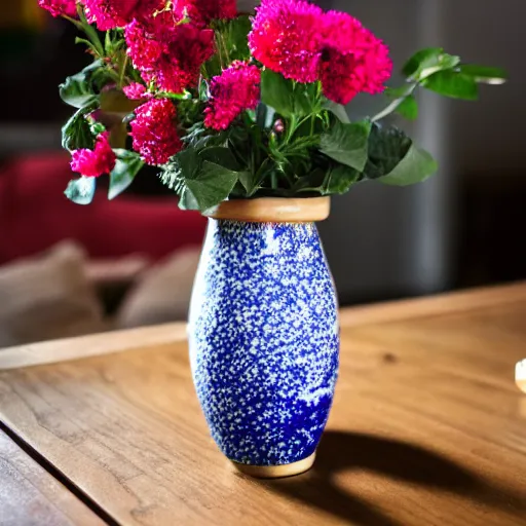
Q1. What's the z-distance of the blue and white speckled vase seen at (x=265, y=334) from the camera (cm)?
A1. ~106.5 centimeters

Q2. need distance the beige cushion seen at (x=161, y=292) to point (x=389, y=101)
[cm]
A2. ~138.5 centimeters

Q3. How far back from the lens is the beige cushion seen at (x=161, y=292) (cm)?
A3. ~247.0 centimeters

